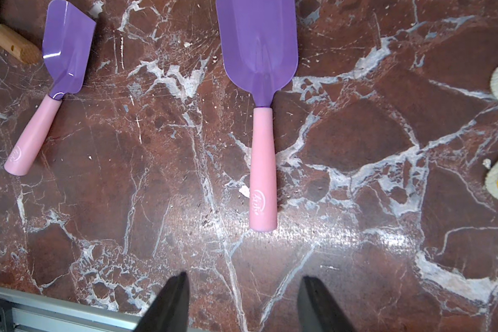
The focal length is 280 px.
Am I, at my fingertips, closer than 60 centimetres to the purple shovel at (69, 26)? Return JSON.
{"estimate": true}

